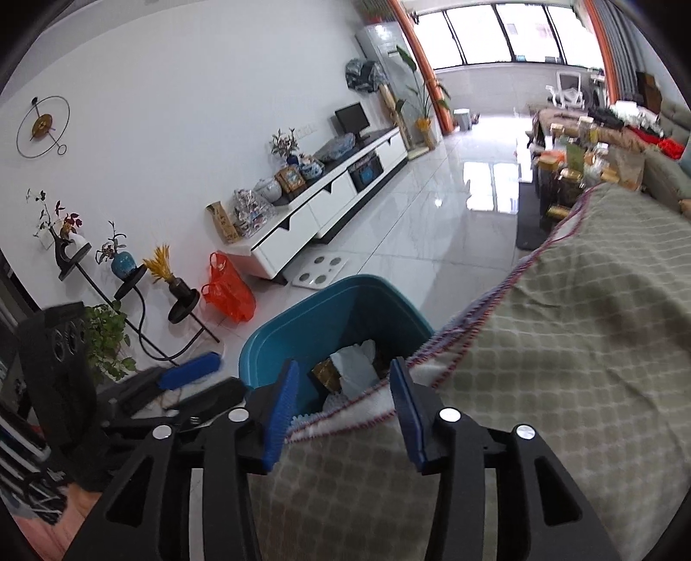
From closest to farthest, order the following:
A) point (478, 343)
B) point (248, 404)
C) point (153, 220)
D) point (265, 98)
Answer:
point (248, 404)
point (478, 343)
point (153, 220)
point (265, 98)

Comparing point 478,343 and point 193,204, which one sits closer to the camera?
point 478,343

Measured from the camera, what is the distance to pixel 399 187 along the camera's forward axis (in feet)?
6.849

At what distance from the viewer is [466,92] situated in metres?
2.921

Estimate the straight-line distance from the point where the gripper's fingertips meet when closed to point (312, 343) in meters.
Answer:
0.232

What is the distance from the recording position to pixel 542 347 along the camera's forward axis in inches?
4.35

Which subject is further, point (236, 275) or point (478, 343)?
point (236, 275)

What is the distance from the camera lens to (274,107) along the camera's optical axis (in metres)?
1.618

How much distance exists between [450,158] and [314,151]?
4.363 ft

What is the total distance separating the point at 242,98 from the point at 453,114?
2.813 m

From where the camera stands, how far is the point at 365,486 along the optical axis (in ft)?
0.337

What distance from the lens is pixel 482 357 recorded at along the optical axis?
122mm

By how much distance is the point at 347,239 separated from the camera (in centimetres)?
177.0

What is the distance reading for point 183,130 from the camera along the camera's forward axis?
1.188 meters

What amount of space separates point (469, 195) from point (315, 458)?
1.925 metres

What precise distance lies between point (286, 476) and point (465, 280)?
118.2 cm

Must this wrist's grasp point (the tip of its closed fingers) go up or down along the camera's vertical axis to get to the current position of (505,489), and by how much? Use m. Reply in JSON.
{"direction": "down", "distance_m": 0.019}

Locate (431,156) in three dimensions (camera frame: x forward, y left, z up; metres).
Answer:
(2.417, -0.949, 1.505)

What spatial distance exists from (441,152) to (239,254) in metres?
2.332

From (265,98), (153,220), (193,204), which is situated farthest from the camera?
(265,98)

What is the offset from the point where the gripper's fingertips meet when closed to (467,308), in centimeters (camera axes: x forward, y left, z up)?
(3.4, -8.3, 3.0)

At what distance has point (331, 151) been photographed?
1.932 meters

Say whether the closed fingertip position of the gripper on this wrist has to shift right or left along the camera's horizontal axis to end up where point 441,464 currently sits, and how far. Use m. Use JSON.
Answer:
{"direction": "right", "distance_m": 0.027}

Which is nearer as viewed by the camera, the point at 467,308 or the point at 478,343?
the point at 478,343

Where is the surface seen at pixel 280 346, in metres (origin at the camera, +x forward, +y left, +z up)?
(0.334, 0.080, -0.063)

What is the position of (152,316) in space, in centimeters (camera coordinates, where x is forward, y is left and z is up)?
(124.5, 108.6, -10.5)

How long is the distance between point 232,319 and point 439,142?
2.957 metres
